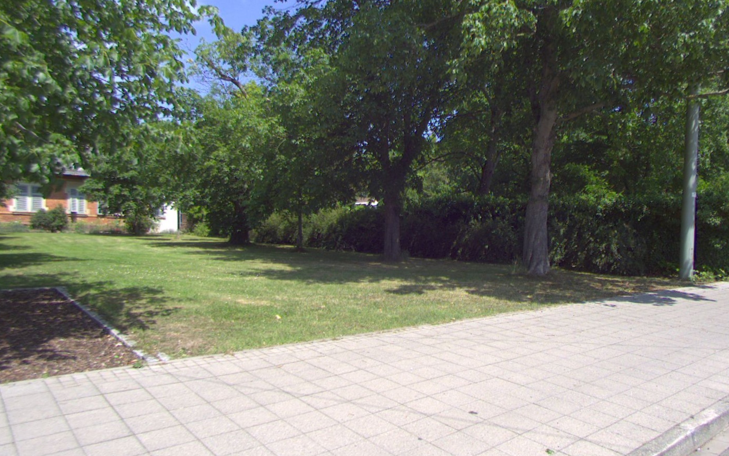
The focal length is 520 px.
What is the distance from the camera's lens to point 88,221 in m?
45.8

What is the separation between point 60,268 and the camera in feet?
40.9

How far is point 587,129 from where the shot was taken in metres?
28.3

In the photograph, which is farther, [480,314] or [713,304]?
[713,304]

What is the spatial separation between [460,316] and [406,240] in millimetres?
14590

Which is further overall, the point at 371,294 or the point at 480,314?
the point at 371,294

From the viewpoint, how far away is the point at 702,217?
14.3 meters

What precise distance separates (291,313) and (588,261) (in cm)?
1171

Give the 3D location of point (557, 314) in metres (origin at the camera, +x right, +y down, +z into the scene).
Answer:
(2.99, 1.28, 7.87)

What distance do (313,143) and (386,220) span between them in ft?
11.4

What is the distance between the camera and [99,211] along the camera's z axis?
3869cm

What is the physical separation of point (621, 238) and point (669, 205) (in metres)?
1.84

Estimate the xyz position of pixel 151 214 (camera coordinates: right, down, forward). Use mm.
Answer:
(-16119, -936, 40188)

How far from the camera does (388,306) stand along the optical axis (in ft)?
27.0

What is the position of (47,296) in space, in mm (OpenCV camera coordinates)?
(-5182, 1091, 8717)

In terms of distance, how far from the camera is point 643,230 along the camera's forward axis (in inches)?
598

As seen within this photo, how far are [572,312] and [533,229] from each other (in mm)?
5523

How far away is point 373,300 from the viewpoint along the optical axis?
8706 mm

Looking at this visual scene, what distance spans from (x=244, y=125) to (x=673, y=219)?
511 inches

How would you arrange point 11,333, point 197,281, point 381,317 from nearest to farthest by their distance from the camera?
point 11,333 → point 381,317 → point 197,281

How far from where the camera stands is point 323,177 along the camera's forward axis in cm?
1867

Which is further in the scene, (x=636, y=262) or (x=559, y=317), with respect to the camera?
(x=636, y=262)

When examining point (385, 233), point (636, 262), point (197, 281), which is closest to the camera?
point (197, 281)
